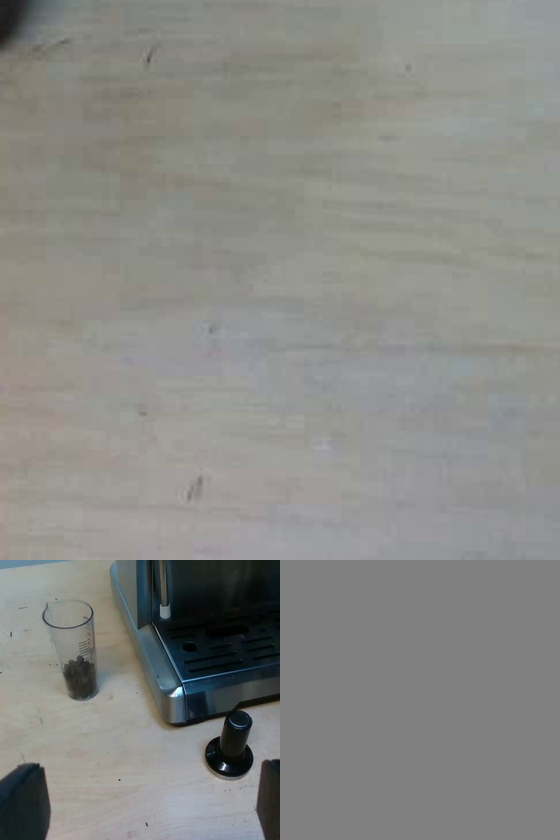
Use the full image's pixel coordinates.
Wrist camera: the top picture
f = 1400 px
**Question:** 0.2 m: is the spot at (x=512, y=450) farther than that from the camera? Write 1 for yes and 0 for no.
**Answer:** 1

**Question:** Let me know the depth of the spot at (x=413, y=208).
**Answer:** 0.324 m

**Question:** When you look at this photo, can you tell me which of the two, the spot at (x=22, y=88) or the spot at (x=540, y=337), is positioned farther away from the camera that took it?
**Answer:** the spot at (x=22, y=88)

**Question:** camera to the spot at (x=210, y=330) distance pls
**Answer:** 0.318 m

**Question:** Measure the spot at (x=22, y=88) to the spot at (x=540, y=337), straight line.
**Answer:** 0.149 m

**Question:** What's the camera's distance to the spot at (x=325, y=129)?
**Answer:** 0.339 m

